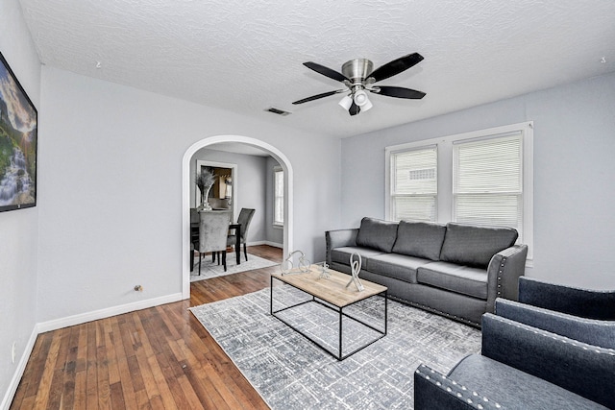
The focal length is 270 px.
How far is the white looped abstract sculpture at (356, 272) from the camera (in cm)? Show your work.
Opposite edges: (353, 252), (356, 291)
Physical size ≈ 36.7 cm
Apparent size = sqrt((356 - 353)^2 + (291 - 252)^2) = 39 px
Depth = focal length * physical size / apparent size = 270 * 36.7 / 39 = 254.1 cm
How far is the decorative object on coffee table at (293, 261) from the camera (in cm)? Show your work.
Opposite edges: (281, 265), (310, 264)
Physical size ≈ 34.4 cm
Apparent size = sqrt((310 - 281)^2 + (265 - 264)^2) = 29 px
Depth = focal length * physical size / apparent size = 270 * 34.4 / 29 = 320.3 cm
